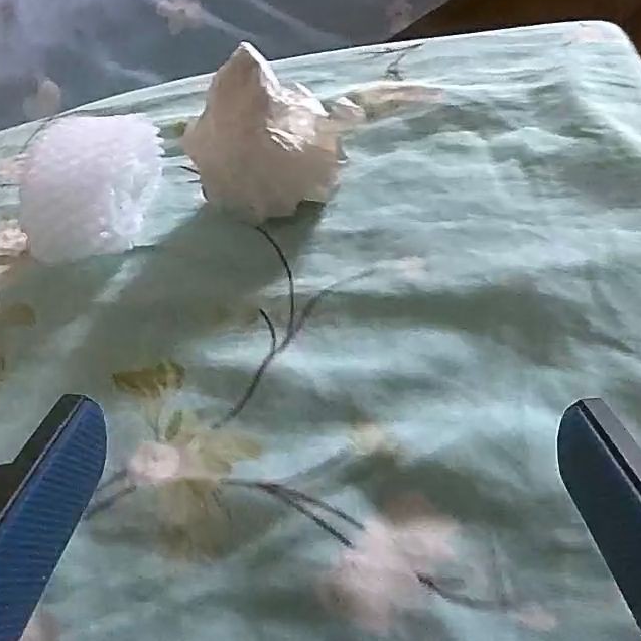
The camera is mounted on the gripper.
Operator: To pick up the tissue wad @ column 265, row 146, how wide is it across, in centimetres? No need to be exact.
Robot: 6 centimetres.
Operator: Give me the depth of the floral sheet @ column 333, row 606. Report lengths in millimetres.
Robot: 146 millimetres.
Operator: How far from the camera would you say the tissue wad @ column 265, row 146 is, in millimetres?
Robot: 241 millimetres.
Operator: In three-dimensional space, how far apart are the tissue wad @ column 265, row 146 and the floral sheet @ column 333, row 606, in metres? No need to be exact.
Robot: 0.17 metres.
